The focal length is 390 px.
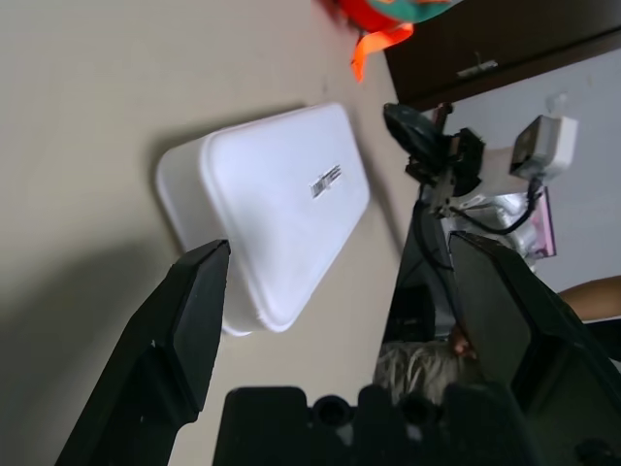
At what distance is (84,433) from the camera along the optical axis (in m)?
0.062

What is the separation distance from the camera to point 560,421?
0.074m

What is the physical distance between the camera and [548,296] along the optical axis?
85 mm

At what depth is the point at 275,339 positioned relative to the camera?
182mm

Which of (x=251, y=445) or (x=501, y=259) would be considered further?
(x=501, y=259)

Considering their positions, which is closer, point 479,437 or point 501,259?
point 479,437

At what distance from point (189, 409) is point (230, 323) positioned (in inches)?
2.69

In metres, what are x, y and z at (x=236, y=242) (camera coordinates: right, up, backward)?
(-0.028, -0.003, -0.147)

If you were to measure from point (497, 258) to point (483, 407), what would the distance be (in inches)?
1.87

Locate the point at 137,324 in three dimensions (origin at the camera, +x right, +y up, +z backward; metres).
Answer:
(-0.037, -0.019, -0.081)

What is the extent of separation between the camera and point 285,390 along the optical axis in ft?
0.219

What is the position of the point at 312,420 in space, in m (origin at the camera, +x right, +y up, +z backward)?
(0.000, -0.030, -0.062)

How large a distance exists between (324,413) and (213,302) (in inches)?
2.14

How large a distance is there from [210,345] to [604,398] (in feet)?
0.278

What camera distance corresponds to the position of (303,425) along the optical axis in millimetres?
61

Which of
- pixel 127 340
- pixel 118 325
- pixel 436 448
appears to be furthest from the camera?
pixel 118 325

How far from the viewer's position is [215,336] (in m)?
0.107

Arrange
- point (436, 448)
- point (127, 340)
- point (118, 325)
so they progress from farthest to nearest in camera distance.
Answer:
point (118, 325) > point (127, 340) > point (436, 448)

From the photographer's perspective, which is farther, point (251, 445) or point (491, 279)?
point (491, 279)

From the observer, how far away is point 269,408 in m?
0.064

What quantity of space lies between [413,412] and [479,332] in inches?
1.81

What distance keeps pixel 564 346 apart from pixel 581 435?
1.5 centimetres

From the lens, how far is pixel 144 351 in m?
0.075
